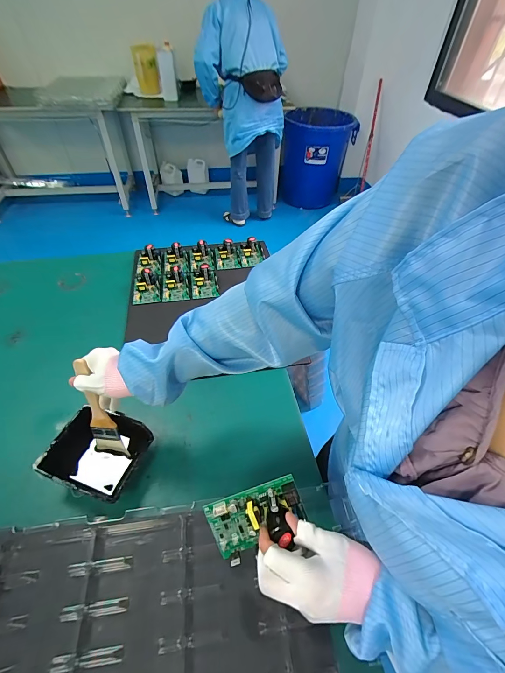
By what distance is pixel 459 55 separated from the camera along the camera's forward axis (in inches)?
56.74

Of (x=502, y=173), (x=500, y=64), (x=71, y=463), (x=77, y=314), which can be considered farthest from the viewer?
(x=500, y=64)

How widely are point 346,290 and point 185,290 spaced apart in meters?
0.60

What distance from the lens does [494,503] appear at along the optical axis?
0.588 ft

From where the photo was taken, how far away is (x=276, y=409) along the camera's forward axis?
25.25 inches

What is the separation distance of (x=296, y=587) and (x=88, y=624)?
296mm

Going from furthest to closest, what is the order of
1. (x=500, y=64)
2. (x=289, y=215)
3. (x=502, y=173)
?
(x=289, y=215) → (x=500, y=64) → (x=502, y=173)

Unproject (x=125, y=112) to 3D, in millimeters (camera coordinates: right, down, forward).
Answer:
(-743, -1316, 1846)

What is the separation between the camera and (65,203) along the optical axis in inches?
88.89

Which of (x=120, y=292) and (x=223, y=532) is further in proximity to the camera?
(x=120, y=292)

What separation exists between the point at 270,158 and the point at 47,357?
168.8cm

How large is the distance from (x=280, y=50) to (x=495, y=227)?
180.1cm

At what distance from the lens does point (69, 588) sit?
41.5 centimetres

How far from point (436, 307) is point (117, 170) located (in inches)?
102.29

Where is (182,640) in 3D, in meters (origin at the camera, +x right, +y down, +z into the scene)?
(-0.084, 0.362, 0.375)

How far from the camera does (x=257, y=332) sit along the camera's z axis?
391 millimetres

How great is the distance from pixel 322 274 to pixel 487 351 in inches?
6.16

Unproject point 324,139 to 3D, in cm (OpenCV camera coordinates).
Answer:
(43.3, -118.5, 189.1)

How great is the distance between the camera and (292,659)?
1.222 feet

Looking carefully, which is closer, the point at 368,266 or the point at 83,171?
the point at 368,266

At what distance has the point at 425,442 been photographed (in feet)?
0.70

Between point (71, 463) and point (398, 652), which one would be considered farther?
point (71, 463)

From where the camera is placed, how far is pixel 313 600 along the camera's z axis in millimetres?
278
